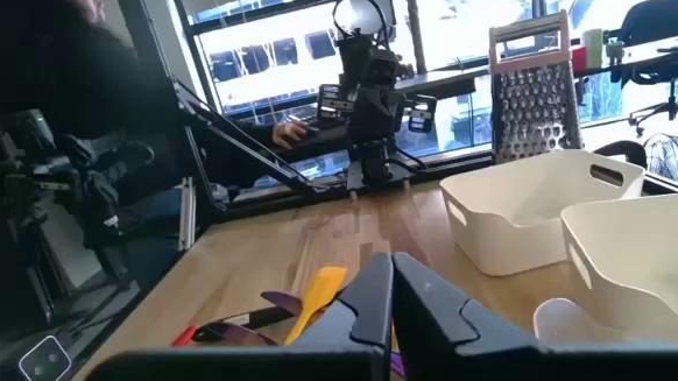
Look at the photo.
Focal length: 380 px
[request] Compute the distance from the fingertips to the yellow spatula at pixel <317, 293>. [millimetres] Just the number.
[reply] 311
